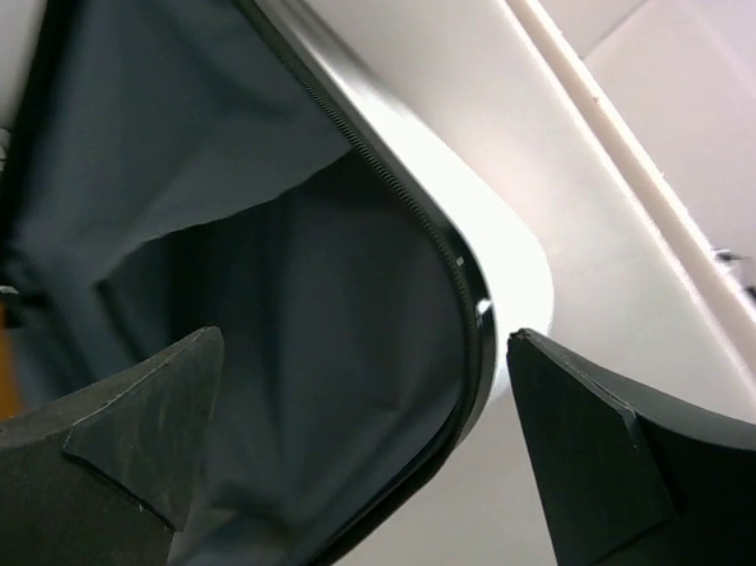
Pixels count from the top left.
Q: Are you pointing at the suitcase at (212,170) closely enough that the miss is under 5.1cm? Write 1 for yes and 0 for no.
A: 0
